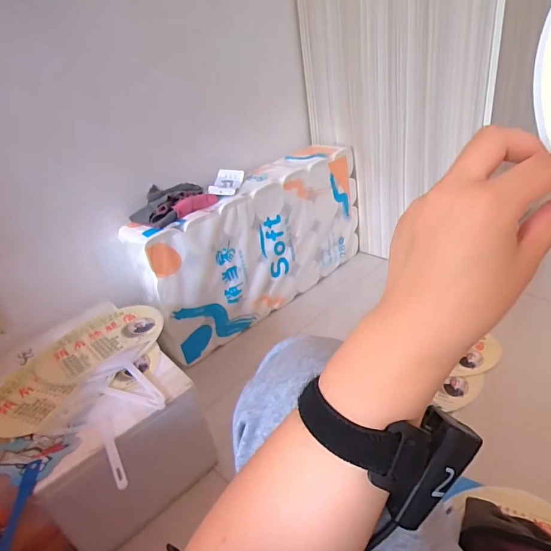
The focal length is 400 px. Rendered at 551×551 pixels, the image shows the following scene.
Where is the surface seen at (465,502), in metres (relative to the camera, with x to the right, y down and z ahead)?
(0.272, 0.324, 0.574)

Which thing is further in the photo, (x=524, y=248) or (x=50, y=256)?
(x=50, y=256)

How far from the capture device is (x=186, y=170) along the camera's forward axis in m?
1.053

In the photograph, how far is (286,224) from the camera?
992mm

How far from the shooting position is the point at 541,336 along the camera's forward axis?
86.8 cm

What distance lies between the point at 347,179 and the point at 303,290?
0.325 meters

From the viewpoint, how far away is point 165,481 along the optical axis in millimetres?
625

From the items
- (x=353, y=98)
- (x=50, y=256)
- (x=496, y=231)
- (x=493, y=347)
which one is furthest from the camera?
(x=353, y=98)

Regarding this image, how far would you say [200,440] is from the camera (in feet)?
2.193

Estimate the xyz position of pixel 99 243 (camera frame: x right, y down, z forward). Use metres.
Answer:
(-0.359, -0.065, 0.821)

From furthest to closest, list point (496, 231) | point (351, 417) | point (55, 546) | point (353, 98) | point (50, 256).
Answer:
point (353, 98) → point (50, 256) → point (55, 546) → point (351, 417) → point (496, 231)

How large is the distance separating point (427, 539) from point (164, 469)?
461mm

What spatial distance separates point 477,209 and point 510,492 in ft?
1.870

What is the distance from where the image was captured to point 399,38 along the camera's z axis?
87.6 cm

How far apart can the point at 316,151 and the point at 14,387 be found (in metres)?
0.888

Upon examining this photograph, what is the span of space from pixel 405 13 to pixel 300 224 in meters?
0.502

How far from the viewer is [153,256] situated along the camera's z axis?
78.2cm

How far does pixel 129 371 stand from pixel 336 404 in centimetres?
52.2

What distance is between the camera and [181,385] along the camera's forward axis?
619 mm

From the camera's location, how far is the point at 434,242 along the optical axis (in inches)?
8.00

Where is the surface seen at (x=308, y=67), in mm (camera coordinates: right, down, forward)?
(87, -555, 1072)

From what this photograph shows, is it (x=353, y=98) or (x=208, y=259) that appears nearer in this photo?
(x=208, y=259)
